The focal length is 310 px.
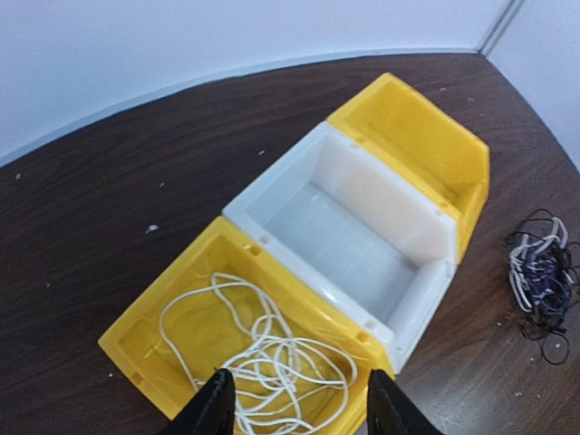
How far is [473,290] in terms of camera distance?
0.295 metres

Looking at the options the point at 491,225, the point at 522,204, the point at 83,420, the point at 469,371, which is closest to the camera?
the point at 83,420

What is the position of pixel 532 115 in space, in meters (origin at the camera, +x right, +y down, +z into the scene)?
(0.496, -0.235, 0.485)

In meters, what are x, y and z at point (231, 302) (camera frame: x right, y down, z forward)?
(-0.057, 0.065, 0.252)

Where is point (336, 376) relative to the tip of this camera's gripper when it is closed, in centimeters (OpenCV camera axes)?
(3.2, 7.4, 14.4)

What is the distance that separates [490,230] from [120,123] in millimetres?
477

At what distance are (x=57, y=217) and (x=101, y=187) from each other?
6.1cm

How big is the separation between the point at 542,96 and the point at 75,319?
35.54 inches

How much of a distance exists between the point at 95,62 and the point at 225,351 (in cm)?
34.9

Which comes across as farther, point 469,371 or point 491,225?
point 491,225

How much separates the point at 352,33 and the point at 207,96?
26.2cm

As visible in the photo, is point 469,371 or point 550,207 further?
point 550,207

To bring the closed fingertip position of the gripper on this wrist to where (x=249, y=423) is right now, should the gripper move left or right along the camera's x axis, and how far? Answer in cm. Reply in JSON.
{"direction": "left", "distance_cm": 3.5}

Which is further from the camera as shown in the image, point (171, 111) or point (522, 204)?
point (522, 204)

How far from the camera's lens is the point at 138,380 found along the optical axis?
0.490ft

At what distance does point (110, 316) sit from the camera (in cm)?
22.9

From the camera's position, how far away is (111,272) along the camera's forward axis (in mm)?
246

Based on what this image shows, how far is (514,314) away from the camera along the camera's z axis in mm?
292

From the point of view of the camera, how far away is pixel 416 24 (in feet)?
1.468

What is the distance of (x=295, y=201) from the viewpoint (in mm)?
301

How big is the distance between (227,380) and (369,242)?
0.760 feet

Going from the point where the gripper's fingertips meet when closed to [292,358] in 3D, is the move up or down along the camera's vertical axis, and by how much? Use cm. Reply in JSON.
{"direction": "down", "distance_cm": 5.6}

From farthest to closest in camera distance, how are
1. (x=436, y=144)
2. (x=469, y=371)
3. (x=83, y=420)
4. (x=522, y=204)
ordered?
(x=522, y=204) → (x=436, y=144) → (x=469, y=371) → (x=83, y=420)

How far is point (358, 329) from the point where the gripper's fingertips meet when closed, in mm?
99

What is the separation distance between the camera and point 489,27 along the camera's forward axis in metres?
0.517

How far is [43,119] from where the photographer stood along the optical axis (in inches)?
11.28

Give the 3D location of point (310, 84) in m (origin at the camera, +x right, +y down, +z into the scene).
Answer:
(0.017, -0.192, 0.384)
